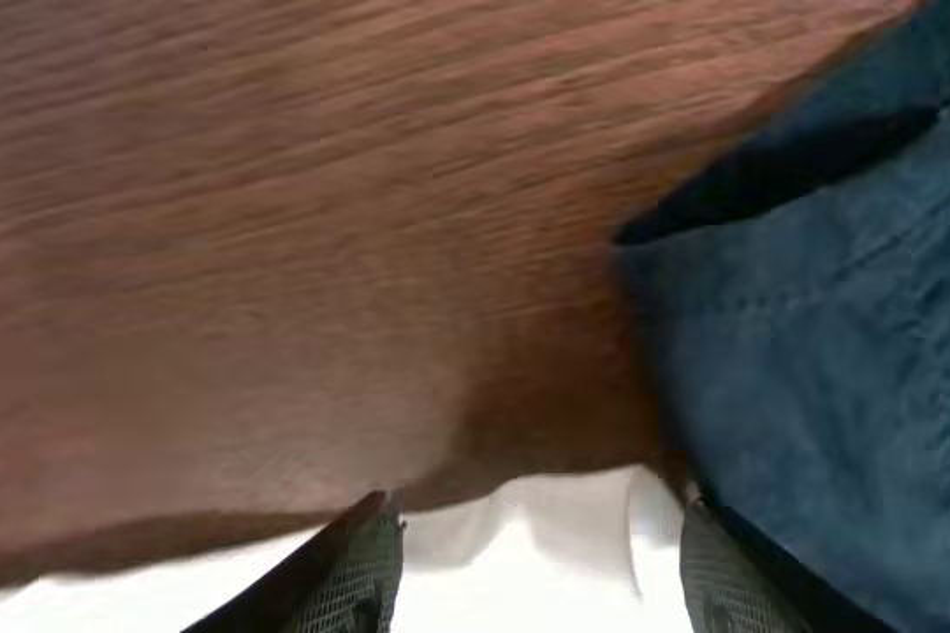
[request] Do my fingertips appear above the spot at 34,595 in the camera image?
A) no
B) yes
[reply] B)
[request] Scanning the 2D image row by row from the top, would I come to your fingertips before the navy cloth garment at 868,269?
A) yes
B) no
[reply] B)
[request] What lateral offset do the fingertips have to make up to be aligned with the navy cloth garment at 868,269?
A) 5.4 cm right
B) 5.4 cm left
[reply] A)
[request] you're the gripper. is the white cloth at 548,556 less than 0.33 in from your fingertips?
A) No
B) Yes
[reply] A)
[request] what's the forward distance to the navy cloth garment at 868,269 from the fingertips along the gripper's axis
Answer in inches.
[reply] 0.6 in
